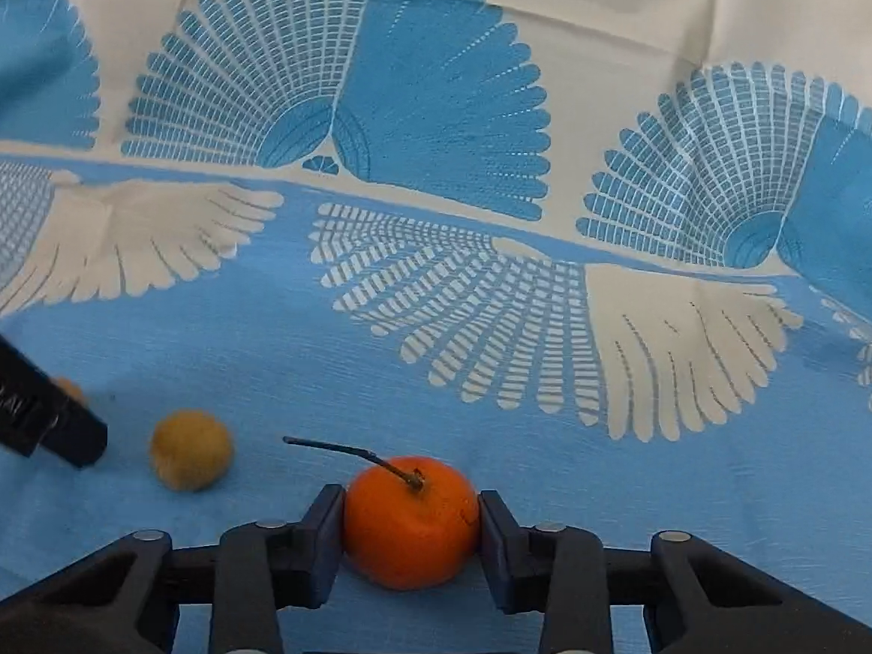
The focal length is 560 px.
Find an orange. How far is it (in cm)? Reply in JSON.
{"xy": [408, 539], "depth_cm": 11.9}
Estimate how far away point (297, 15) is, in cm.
27.9
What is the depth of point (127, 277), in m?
0.244
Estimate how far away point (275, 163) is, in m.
0.317
